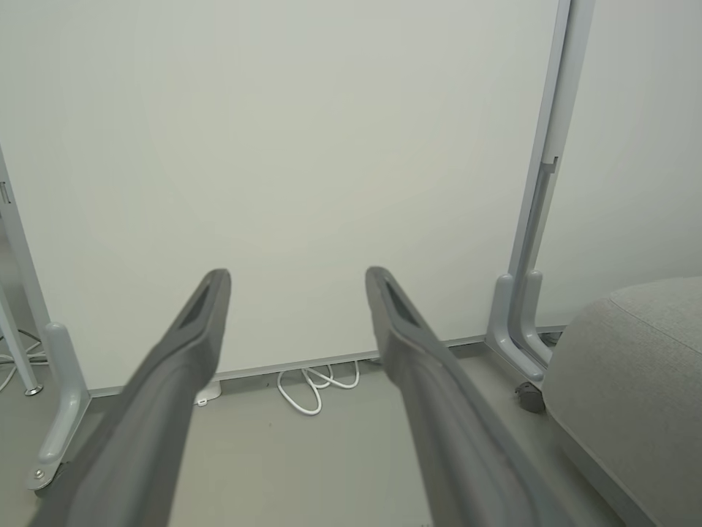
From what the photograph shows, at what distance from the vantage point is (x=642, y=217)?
91.6 centimetres

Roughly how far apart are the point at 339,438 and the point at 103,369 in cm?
50.3

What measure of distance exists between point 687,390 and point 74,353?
963mm

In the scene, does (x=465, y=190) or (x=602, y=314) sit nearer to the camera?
(x=602, y=314)

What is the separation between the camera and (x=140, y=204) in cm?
57.9

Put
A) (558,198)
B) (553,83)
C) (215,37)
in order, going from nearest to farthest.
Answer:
(215,37) → (553,83) → (558,198)

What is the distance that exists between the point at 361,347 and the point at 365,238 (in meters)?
0.265

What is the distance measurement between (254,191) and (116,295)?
33.1 cm

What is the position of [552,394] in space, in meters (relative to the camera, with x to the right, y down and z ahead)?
(0.342, 0.224, 0.649)

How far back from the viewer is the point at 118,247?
0.594m

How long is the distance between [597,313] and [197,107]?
71.5 cm

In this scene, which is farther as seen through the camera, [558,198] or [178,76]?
[558,198]

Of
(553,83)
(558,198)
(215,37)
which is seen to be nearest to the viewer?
(215,37)

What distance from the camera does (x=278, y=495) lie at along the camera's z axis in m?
0.604

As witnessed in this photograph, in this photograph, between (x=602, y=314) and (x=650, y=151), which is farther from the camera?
(x=650, y=151)

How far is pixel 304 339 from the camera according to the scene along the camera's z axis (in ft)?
2.576

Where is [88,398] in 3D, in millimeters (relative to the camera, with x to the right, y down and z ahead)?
(-546, 285, 683)

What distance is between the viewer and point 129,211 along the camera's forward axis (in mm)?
578

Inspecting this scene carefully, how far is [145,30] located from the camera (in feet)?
1.597

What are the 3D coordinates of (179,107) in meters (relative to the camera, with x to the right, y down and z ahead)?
(-0.277, -0.255, 0.541)

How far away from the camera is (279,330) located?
75.7 cm

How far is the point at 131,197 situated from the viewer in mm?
570

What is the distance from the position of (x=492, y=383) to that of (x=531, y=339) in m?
0.151
